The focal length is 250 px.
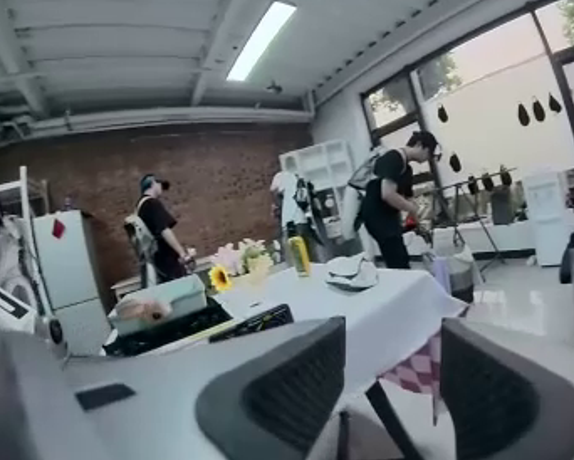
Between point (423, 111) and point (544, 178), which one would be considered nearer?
point (544, 178)

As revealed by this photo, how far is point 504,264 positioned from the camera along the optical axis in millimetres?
1835

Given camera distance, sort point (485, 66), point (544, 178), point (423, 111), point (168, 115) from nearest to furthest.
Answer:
point (544, 178), point (485, 66), point (423, 111), point (168, 115)

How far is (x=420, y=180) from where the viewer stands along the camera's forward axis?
9.736 ft

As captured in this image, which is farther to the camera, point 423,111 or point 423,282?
point 423,111

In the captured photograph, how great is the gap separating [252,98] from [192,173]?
1.485 metres

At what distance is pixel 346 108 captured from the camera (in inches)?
142.04

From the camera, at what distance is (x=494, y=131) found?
1.942 m

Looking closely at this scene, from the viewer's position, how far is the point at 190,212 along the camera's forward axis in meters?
3.607

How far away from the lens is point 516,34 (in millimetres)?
1378

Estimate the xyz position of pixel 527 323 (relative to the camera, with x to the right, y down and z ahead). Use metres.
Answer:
(1.334, 0.629, 1.022)

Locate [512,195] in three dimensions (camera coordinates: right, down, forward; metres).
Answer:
(2.261, -0.306, 1.890)

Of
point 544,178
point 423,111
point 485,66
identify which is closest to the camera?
point 544,178

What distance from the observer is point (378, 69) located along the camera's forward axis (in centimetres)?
287.8

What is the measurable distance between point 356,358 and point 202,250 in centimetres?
340.0

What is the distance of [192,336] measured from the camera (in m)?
0.416

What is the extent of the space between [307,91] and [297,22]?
5.817 feet

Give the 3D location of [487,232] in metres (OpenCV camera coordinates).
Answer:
(1.901, 0.079, 1.952)

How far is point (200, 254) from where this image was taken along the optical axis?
11.801 ft

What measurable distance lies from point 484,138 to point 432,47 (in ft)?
4.363

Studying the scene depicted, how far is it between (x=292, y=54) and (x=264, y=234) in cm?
250.8

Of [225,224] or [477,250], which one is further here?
[225,224]

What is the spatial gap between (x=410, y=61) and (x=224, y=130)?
2850mm
